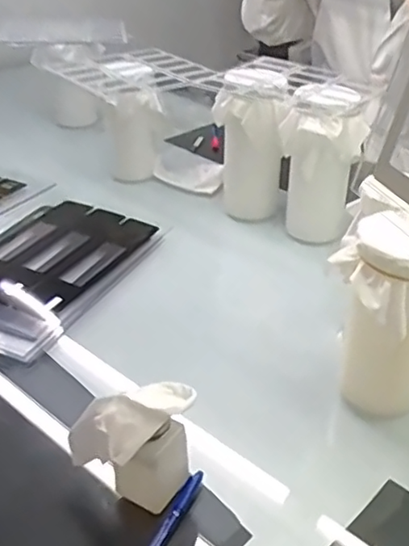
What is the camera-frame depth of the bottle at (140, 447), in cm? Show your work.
Edges: (155, 382), (155, 514)
True size parallel to the image plane ≈ 12.5 cm
Size in pixels = 514 - 382 = 132 px
Focal length ≈ 610 px
Distance = focal length · true size / size in pixels = 610 · 12.5 / 132 = 57.8 cm
